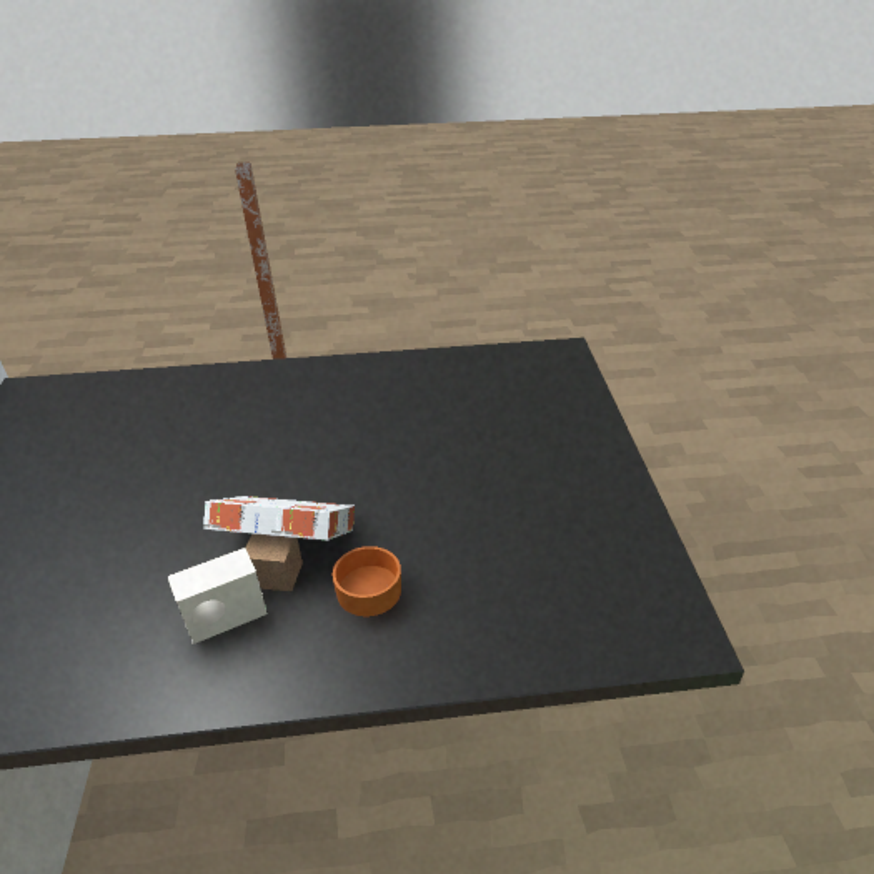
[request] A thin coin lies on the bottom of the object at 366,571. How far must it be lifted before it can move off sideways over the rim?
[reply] Approx. 1.2 inches.
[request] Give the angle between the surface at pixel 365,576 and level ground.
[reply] Approx. 1 degree.
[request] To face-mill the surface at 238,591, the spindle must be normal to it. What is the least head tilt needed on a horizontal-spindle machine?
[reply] Approx. 0 degrees.
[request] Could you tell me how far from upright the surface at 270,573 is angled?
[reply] Approx. 0 degrees.
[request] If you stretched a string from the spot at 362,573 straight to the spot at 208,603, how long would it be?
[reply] Approx. 7.4 inches.
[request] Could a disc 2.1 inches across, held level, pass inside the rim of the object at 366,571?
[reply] Yes.
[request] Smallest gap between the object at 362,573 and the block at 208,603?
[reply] Approx. 3.4 inches.
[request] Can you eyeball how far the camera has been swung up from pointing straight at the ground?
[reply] Approx. 52 degrees.
